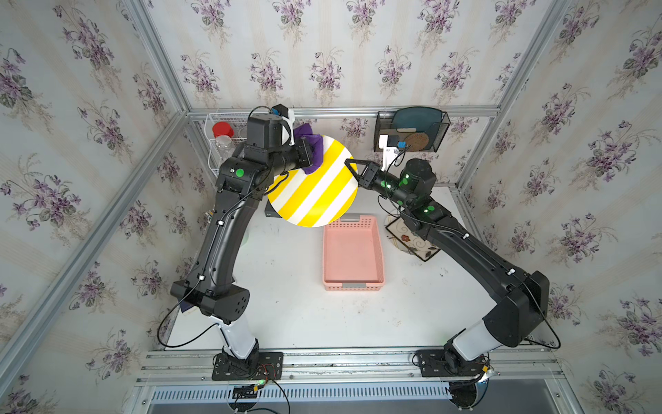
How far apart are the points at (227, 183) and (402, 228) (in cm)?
78.5
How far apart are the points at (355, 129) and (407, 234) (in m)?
0.485
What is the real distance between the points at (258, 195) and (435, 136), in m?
0.791
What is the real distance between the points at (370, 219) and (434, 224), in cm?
48.4
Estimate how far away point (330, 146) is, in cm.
68.0
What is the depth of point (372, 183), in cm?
62.5
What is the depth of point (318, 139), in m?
0.633
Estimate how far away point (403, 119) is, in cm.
93.7
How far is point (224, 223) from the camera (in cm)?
43.2
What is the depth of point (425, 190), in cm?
54.3
